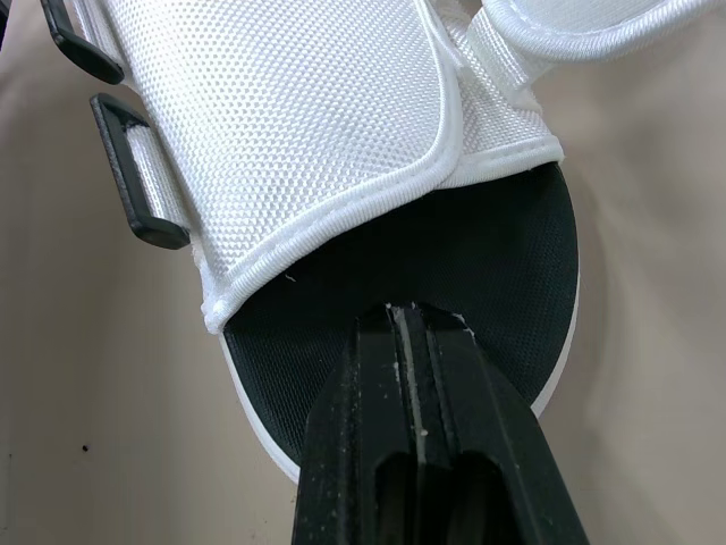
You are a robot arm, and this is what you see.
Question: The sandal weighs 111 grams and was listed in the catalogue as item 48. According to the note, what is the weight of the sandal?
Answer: The sandal weighs 111 grams.

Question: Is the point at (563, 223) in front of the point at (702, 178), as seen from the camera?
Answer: Yep.

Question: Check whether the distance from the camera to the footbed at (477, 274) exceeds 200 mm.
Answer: Nope.

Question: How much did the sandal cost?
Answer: Can't tell from the photo

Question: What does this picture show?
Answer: A black gripper reaches over a white strapped sandal with a black insole, lying on a beige surface.

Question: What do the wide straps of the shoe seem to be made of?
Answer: Woven fabric or mesh

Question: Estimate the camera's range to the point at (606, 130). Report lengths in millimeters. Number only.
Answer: 155

